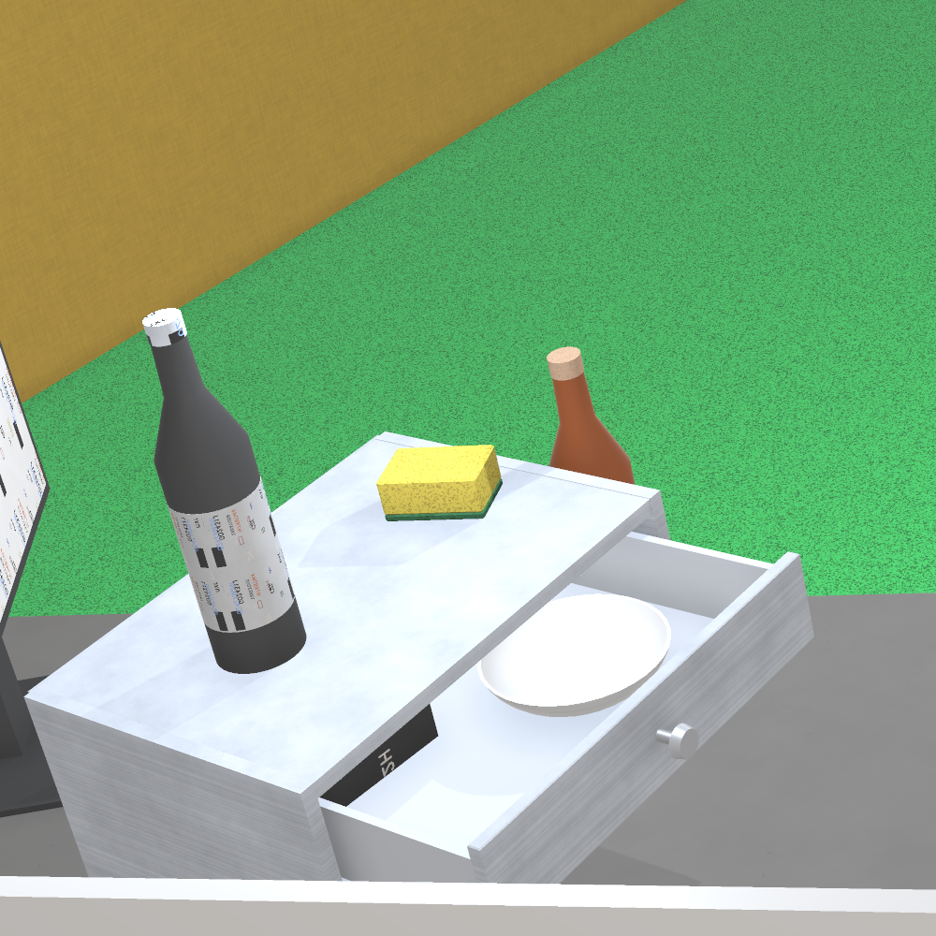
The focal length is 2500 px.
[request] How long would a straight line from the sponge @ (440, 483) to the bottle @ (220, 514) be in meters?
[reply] About 0.26 meters.
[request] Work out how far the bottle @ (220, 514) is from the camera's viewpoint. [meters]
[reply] About 1.92 meters.
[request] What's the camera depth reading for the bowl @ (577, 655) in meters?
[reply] About 2.08 meters.
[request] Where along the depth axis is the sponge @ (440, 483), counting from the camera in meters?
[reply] About 2.12 meters.
